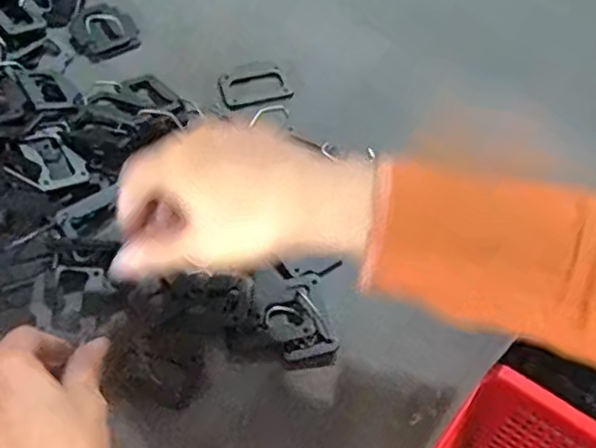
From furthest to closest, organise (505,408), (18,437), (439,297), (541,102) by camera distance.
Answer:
(541,102) > (505,408) > (439,297) > (18,437)

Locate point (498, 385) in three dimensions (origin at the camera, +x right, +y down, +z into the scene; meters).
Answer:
(0.125, 0.100, 0.413)

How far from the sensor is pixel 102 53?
19.89 inches

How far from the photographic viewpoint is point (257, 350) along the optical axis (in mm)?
374

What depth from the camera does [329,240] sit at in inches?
11.33

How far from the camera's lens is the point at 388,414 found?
0.361 meters

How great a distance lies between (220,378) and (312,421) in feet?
0.186

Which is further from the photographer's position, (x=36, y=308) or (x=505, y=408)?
(x=505, y=408)

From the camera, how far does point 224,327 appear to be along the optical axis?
0.378 meters

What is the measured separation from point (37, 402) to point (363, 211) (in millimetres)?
163

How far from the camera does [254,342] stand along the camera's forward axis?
0.376 m

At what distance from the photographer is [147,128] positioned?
437 mm

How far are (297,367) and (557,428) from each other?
0.167 m

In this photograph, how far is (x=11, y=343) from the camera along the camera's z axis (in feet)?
1.062

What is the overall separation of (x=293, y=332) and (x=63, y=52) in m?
0.300

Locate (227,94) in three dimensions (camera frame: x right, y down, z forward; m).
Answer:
(-0.053, -0.097, 0.487)

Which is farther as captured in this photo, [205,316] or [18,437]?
[205,316]

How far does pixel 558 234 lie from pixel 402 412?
0.140 meters

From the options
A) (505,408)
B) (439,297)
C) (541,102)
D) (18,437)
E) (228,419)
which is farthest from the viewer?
(541,102)

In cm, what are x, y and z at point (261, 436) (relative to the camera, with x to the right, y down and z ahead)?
(-2.0, 11.6, 35.5)

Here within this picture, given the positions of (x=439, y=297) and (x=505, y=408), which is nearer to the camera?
(x=439, y=297)

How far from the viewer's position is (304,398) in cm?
36.5

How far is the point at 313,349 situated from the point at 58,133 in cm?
22.7
